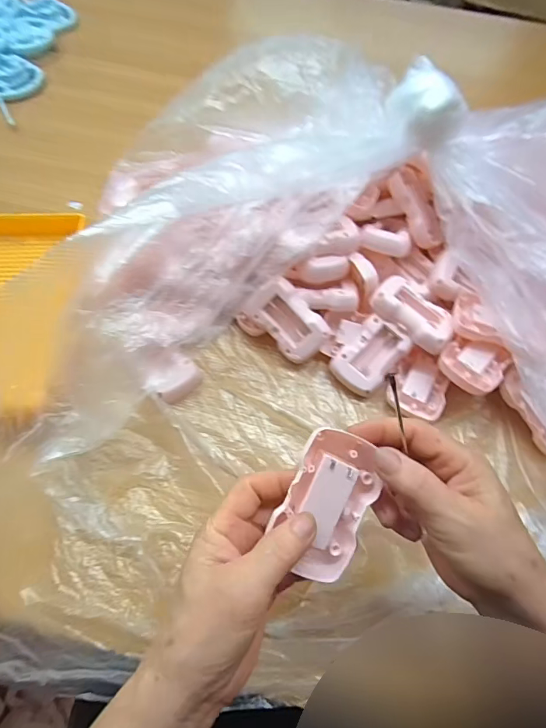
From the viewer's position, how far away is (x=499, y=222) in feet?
1.260

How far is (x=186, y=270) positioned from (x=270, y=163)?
0.375 ft

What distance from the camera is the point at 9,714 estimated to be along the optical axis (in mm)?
671

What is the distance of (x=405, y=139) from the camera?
40.4 cm

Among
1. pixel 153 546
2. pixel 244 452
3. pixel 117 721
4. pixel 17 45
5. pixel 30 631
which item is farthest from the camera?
pixel 17 45

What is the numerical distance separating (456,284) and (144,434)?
344 millimetres

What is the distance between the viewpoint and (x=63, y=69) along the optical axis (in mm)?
721

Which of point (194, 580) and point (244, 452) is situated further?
point (244, 452)

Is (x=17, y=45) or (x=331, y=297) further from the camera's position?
(x=17, y=45)

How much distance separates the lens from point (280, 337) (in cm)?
42.7

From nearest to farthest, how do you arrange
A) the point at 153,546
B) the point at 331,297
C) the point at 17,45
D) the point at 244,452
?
the point at 153,546 → the point at 244,452 → the point at 331,297 → the point at 17,45

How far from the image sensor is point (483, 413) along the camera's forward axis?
0.428 meters

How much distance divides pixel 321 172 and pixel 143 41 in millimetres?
641

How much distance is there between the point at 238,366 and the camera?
436 mm

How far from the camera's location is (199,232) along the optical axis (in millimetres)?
372

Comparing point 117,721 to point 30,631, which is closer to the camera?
point 117,721

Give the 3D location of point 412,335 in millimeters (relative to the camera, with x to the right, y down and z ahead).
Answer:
(137, -28, 409)

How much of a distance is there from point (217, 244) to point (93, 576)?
29.5 cm

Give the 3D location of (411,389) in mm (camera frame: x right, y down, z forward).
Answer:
(139, 26, 417)

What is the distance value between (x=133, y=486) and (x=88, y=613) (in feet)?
0.329

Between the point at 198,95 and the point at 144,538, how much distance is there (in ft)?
1.469

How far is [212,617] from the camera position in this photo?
0.679ft

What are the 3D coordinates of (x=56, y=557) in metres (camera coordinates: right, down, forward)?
(-0.172, 0.153, 0.329)
